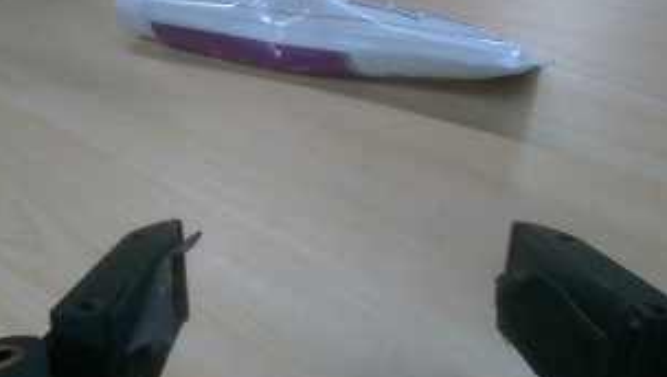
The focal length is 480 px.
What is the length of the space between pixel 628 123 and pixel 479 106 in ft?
0.17

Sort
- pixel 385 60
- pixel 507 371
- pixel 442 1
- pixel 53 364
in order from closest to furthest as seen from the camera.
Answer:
pixel 53 364, pixel 507 371, pixel 385 60, pixel 442 1

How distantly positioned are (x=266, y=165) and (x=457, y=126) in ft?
0.25

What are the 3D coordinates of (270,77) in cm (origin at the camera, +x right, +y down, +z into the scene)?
(-2.9, -5.1, 22.1)

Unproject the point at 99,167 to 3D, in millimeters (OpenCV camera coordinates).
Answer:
(-99, -9, 196)

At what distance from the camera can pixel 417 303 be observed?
14.9 cm

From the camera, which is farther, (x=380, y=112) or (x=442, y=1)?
(x=442, y=1)

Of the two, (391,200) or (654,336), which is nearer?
(654,336)

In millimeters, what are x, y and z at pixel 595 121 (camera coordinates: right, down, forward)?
(98, -25, 188)

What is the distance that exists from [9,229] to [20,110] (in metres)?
0.07

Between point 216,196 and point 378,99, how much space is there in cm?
7.9

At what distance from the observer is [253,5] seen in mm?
211

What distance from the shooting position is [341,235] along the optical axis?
0.546 ft

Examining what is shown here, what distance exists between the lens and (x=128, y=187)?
188 millimetres

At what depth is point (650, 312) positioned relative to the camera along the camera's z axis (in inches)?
2.60

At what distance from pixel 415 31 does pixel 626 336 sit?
14.6 cm

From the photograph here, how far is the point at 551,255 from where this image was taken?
0.09m

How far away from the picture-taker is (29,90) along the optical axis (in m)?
0.23

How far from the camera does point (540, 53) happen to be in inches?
8.42

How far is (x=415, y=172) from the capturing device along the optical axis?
0.18 meters

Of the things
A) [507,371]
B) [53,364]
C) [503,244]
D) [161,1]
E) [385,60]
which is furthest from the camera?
[161,1]

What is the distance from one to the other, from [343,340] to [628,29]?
18.5 cm

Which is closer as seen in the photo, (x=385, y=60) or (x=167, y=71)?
(x=385, y=60)
